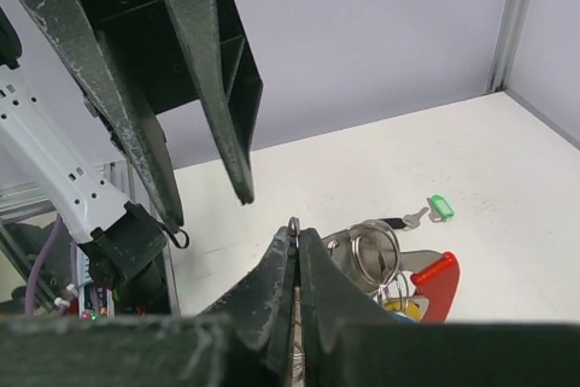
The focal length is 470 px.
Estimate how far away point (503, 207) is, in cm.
71.4
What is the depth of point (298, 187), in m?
0.768
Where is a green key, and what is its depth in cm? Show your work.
Location: (437, 200)
Opposite edges: (431, 195), (451, 218)
Size in pixels = sqrt((451 - 431)^2 + (218 - 195)^2) = 30 px
Real size: about 4.8 cm
Distance from the camera = focal length * real size / size in pixels = 470 * 4.8 / 30 = 75.2 cm
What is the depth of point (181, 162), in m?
0.887
